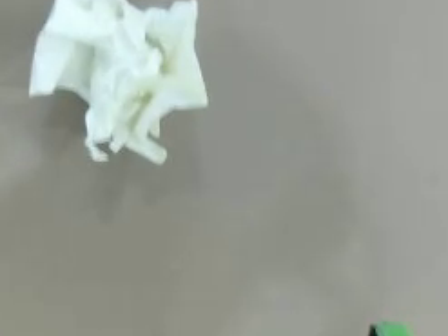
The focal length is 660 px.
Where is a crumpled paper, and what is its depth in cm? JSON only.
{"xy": [120, 68], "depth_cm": 20.9}
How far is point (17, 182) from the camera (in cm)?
23.1
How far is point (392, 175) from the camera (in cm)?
25.1
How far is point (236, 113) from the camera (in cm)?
23.8
